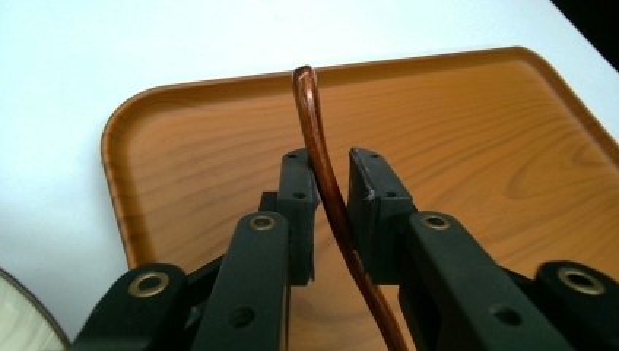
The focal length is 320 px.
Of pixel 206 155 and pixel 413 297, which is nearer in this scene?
pixel 413 297

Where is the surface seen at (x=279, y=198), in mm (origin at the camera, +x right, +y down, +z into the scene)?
(-8, 6, 82)

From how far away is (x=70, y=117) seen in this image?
148mm

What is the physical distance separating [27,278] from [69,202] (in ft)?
0.102

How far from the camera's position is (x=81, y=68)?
161mm

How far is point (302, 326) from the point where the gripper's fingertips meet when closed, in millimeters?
70

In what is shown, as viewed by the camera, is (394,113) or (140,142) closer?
(140,142)

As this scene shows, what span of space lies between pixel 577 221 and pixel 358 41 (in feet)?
0.693

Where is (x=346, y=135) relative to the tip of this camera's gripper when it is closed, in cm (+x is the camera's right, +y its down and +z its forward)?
(1.3, -2.7, 8.4)

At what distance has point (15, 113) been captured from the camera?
141 millimetres

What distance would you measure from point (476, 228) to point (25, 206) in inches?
9.06

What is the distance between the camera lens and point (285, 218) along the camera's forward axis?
76mm

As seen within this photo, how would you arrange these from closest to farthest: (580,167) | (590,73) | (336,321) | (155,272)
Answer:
(155,272) → (336,321) → (580,167) → (590,73)

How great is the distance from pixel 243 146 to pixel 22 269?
101 mm

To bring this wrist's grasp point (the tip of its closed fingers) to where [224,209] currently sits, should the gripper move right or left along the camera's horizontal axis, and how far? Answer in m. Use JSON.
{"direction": "left", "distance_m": 0.050}

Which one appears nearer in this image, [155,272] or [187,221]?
[155,272]

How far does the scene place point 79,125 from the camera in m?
0.148

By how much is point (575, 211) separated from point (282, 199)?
0.260 meters

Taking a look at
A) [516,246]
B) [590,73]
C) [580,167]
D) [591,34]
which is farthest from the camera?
[591,34]

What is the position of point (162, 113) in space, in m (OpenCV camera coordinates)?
(-0.074, -0.031, 0.159)

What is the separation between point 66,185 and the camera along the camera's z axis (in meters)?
0.135

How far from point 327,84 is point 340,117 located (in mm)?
25

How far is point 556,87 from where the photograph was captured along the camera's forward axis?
30.3 centimetres

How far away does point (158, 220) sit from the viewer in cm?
13.7

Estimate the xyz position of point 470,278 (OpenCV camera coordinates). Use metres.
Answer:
(0.029, 0.019, 0.057)

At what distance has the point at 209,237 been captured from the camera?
0.465 feet

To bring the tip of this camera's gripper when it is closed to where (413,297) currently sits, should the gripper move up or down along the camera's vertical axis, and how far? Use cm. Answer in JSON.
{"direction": "down", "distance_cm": 2.7}
